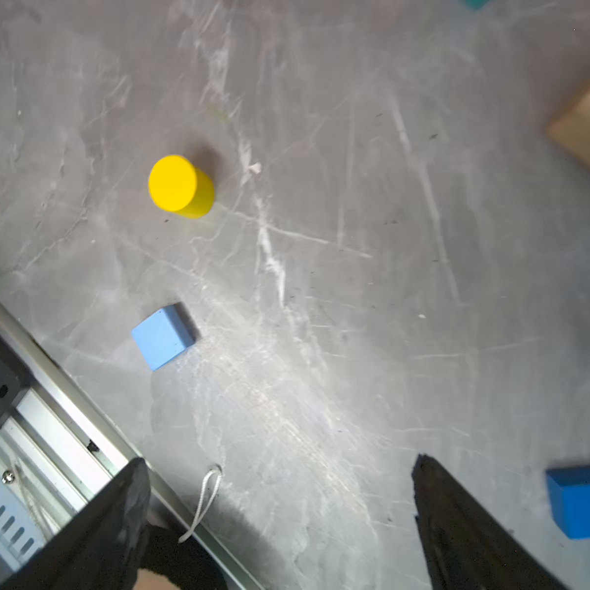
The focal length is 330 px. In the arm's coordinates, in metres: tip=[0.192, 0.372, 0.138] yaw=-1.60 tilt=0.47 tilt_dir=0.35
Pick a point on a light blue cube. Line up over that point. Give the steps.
Light blue cube: at (162, 337)
Going straight down, the gripper lands at: (313, 362)
Error right in the image ~ -0.095 m
Error up in the image ~ 0.015 m
Image right, in the arm's axes = (cos(yaw), sin(yaw)) = (cos(-1.60), sin(-1.60)) = (-0.029, -1.000)
Image up, in the arm's axes = (-sin(yaw), cos(yaw)) = (1.000, -0.029)
Move = error right * image right + error up * image up = -0.095 * (-0.029, -1.000) + 0.015 * (1.000, -0.029) = (0.018, 0.095) m
Goal = tip + move = (0.192, 0.372) + (0.018, 0.095) = (0.210, 0.467) m
Length of the move = sqrt(0.018**2 + 0.095**2) = 0.097 m
Lined up already (within 0.02 m)? 0.097 >= 0.02, so no
